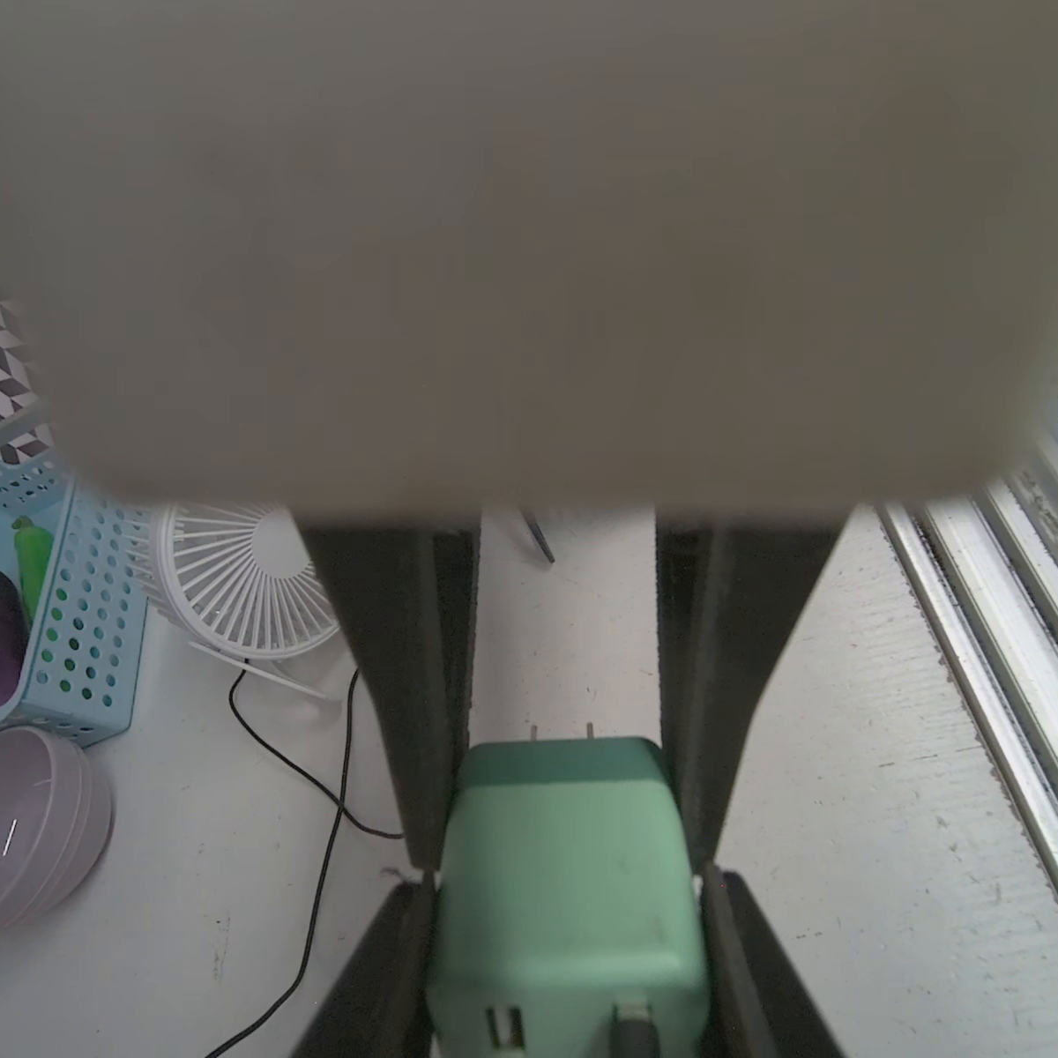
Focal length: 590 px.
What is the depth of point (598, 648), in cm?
33.1
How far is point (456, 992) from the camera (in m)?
0.072
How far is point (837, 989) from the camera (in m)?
0.241
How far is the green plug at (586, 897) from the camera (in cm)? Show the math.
Actual size ~ 3.4 cm
Endpoints: (438, 897), (698, 897)
Apparent size = 698 - 438 = 260 px
Depth = focal length * actual size / apparent size = 590 * 3.4 / 260 = 7.7 cm
